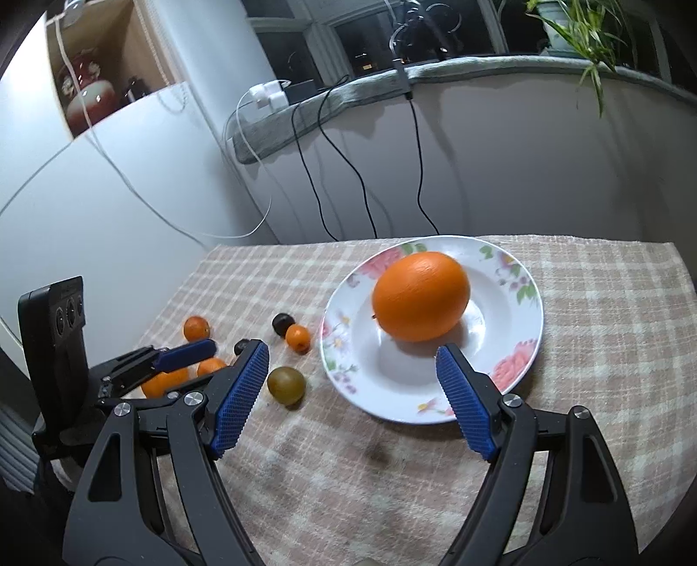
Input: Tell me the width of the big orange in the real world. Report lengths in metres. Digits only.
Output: 0.067
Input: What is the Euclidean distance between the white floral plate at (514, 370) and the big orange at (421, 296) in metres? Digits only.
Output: 0.080
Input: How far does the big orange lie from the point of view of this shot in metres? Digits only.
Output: 0.173
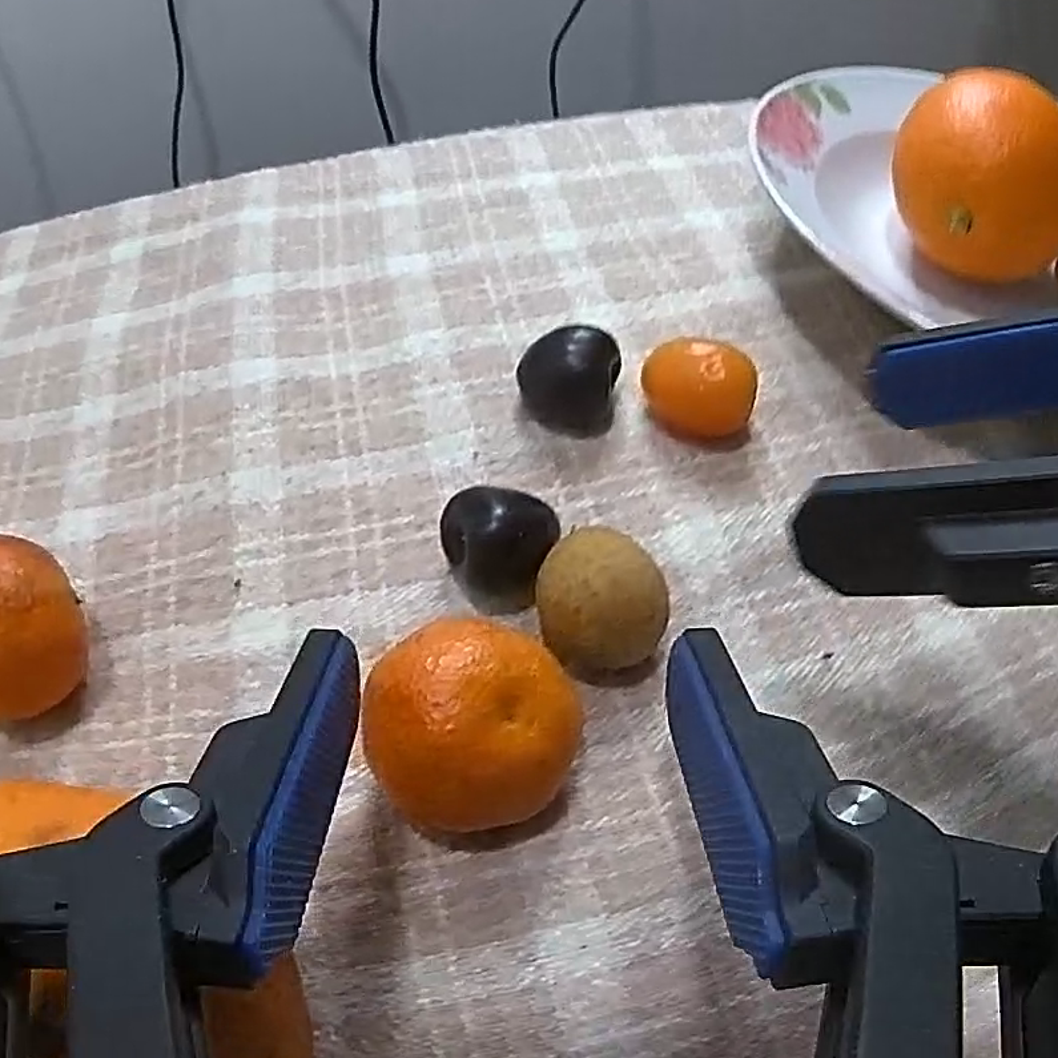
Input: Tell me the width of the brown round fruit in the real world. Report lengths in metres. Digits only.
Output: 0.025
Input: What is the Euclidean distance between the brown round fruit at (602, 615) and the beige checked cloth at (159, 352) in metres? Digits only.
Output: 0.151
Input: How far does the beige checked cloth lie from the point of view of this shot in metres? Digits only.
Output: 0.220
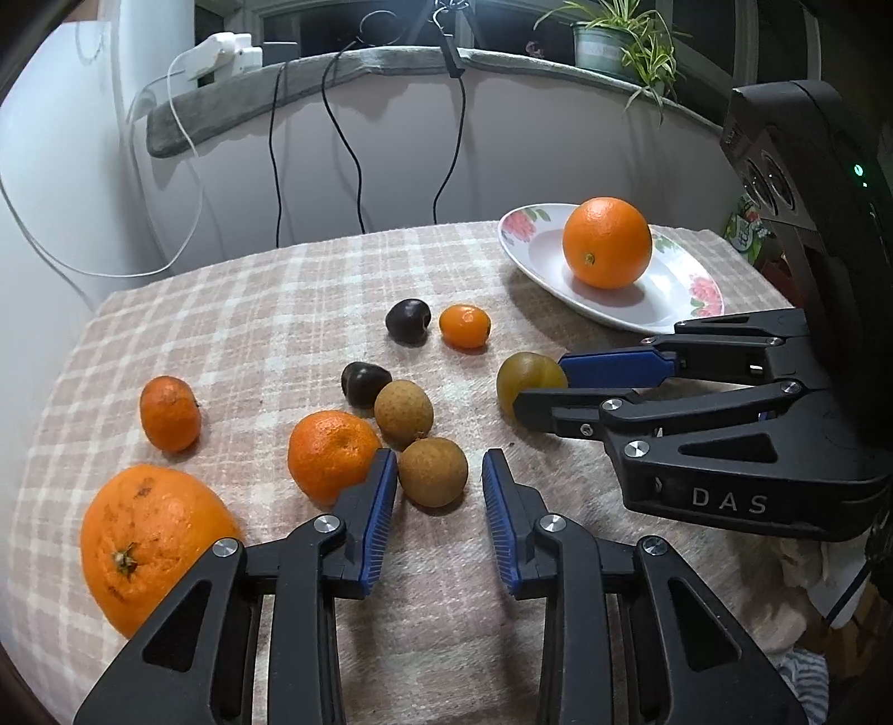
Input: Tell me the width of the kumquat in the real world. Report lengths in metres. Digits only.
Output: 0.028
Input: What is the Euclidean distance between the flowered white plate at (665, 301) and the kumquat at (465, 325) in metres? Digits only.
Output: 0.163
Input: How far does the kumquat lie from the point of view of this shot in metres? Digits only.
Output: 0.179
